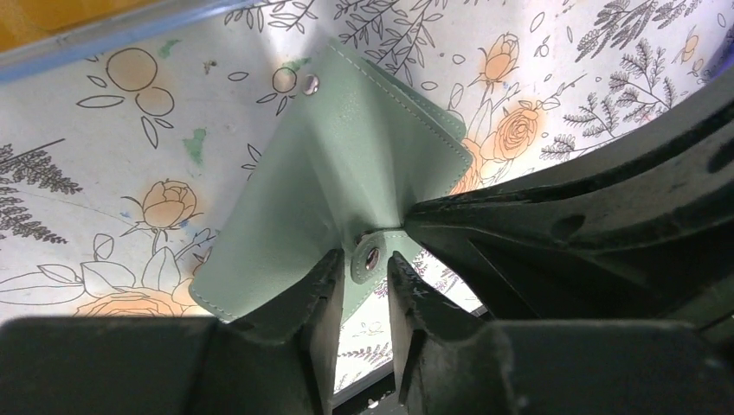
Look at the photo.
Operator: If the end effector travels 3.2 cm straight along where it's pointed, does it stop short of the green card holder seen at (365, 155)?
A) No
B) Yes
Robot: A
